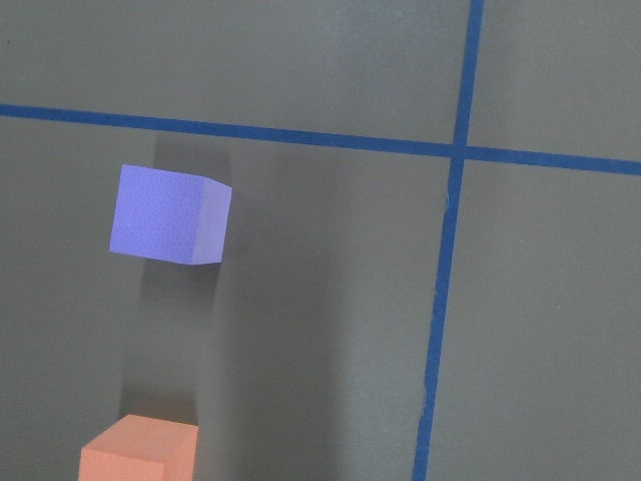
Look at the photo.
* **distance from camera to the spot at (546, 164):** 35 cm.
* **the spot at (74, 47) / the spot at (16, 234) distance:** 16 cm.
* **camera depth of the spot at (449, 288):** 35 cm.
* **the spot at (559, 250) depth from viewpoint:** 35 cm.
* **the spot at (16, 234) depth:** 39 cm.
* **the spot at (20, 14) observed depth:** 39 cm.
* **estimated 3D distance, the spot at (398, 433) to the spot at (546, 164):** 23 cm.
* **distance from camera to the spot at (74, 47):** 38 cm.
